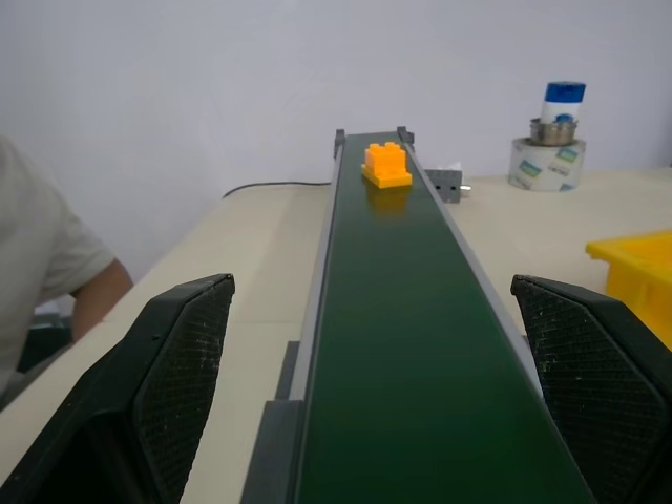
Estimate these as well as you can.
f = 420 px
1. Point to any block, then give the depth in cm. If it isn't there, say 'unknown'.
(387, 164), 37 centimeters
